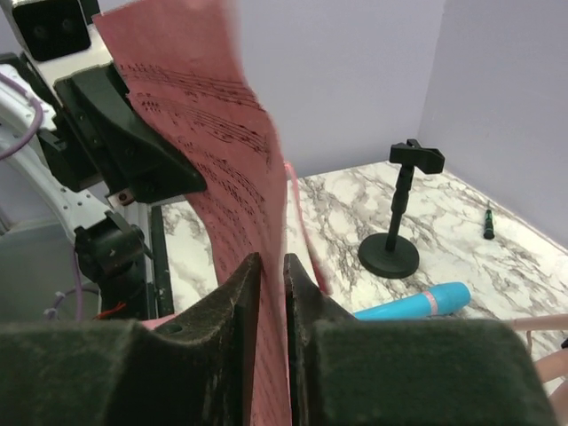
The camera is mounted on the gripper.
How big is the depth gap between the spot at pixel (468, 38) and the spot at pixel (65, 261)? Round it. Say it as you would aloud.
Twelve centimetres.

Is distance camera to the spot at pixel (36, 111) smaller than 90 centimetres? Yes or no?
Yes.

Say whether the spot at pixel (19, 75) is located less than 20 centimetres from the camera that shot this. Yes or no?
No.

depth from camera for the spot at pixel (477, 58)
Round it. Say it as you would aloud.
Seventy-six centimetres.

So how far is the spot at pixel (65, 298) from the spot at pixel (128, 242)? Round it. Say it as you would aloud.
Eighteen centimetres.

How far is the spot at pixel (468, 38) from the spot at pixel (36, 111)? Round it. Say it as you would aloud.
Eighty-four centimetres.

